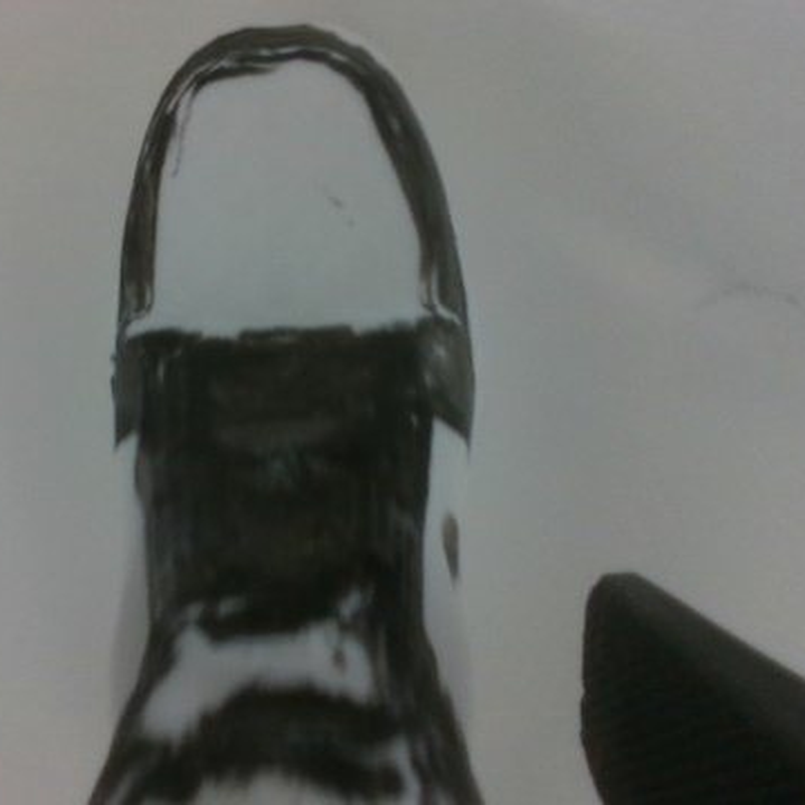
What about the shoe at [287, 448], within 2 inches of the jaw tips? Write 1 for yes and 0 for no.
1
